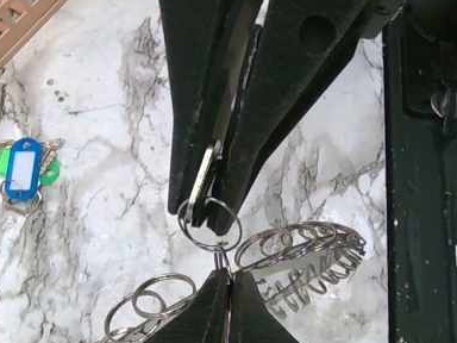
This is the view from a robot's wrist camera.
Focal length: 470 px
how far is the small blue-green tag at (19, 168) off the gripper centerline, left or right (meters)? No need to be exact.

0.16 to the left

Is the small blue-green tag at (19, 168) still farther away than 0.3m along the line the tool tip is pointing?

No

